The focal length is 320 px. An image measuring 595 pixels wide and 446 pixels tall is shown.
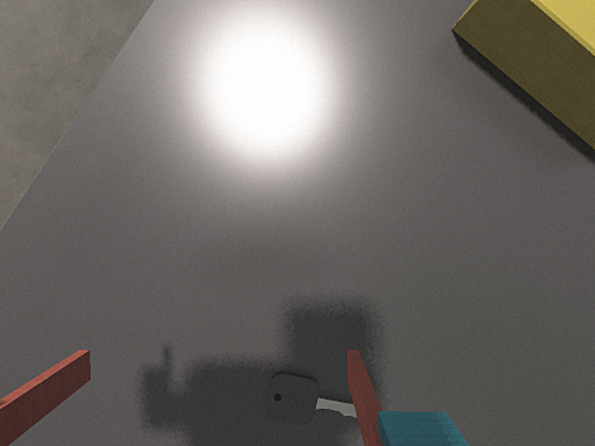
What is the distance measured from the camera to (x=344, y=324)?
166mm

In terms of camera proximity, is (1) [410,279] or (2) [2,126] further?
(2) [2,126]

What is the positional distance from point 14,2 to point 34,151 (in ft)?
0.86

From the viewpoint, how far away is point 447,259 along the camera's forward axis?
164 mm

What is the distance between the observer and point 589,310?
168 mm

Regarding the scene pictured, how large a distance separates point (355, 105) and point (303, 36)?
0.134 ft

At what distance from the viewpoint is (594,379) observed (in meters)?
0.17

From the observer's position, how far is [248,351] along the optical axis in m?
0.17

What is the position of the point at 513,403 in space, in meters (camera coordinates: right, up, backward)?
(0.114, -0.096, -0.171)

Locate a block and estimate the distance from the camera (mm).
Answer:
[542,52], 134 mm

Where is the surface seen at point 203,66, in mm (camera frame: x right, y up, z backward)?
(-45, 76, -156)

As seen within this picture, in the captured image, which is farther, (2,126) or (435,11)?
(2,126)

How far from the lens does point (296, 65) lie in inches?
6.16

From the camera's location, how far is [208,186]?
160 millimetres

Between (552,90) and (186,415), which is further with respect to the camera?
(186,415)

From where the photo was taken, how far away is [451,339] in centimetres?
16.8

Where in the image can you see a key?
(300, 400)

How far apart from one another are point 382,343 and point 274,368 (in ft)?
0.19

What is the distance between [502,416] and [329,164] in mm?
162
